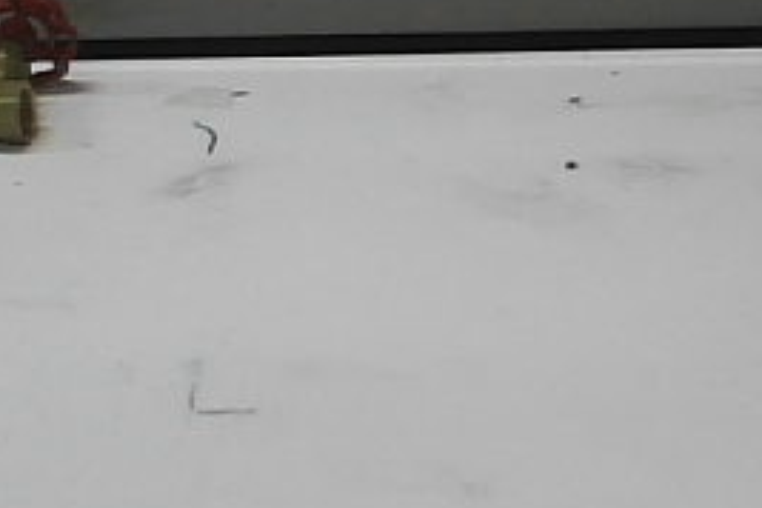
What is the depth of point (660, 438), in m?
0.389
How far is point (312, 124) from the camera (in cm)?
59.2
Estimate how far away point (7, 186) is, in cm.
53.8
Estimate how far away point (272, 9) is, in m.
0.661
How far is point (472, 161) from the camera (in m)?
0.557
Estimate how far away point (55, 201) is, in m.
0.528
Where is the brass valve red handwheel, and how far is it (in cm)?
(18, 44), 60.2 cm
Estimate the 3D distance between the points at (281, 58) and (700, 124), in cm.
20.1
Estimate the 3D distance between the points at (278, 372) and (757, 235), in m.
0.178
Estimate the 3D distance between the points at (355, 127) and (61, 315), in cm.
17.2
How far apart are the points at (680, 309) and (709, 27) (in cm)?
24.5
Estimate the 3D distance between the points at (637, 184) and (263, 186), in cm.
14.3
